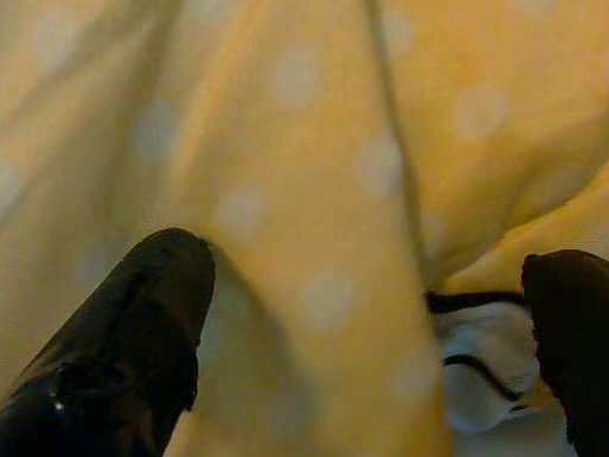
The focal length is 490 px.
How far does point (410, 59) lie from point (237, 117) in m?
0.040

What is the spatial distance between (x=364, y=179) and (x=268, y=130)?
22mm

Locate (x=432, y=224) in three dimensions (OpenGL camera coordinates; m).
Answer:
(0.027, 0.001, -0.102)

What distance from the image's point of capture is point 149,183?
10.2 cm

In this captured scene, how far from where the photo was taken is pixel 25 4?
94 millimetres

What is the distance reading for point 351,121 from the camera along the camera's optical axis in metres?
0.097

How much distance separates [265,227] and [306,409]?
0.043 metres

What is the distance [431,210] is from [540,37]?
0.043 metres

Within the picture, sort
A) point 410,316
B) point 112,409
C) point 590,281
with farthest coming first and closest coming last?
point 410,316, point 590,281, point 112,409

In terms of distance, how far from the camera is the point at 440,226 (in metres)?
0.103

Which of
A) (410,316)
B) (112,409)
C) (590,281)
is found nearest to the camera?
(112,409)

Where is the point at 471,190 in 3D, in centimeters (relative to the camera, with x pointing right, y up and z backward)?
(3.7, 0.9, -10.5)

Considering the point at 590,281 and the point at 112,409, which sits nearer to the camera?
the point at 112,409

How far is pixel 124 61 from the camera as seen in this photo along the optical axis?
0.311ft

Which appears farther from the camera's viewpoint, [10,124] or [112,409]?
[10,124]

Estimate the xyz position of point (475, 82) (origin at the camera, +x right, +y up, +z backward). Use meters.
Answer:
(0.039, 0.033, -0.106)

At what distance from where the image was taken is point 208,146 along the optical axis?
0.327 ft

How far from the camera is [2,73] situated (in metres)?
0.093

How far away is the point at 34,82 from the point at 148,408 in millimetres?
64

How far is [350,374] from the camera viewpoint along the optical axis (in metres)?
0.106

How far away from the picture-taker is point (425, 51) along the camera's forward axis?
4.18 inches

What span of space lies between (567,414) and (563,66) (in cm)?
7.0

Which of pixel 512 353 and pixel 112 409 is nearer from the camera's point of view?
pixel 112 409
